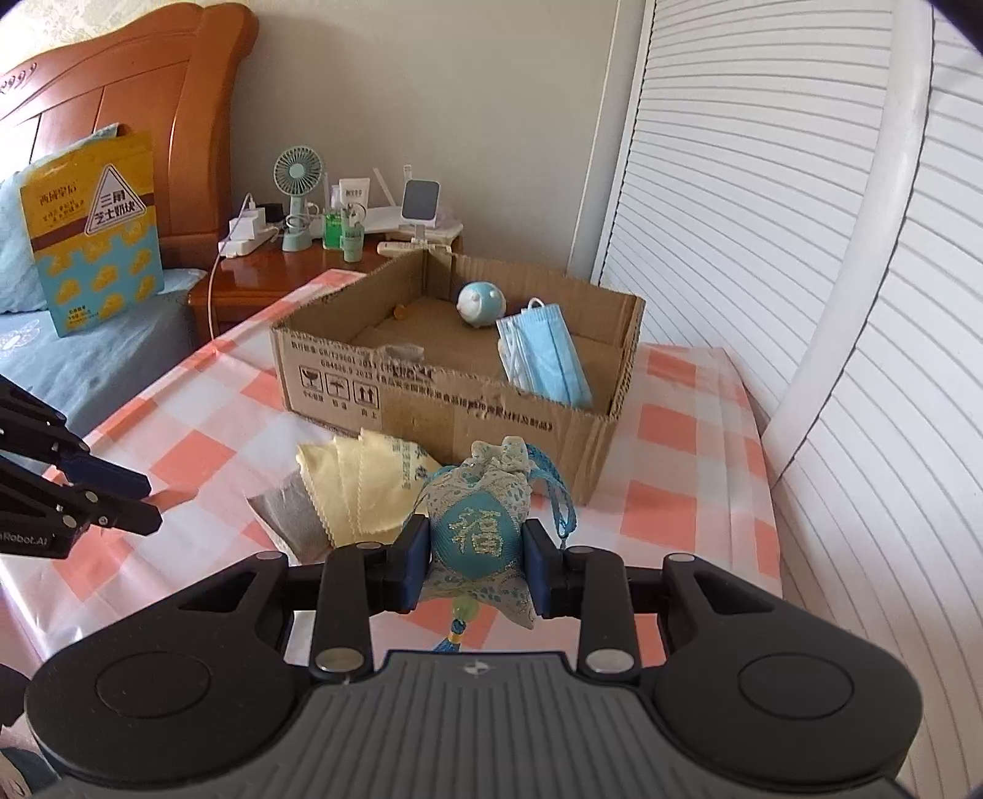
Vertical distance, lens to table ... 22.7 cm
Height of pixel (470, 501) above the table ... 11.5 cm
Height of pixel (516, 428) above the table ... 5.5 cm
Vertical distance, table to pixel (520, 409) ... 6.9 cm
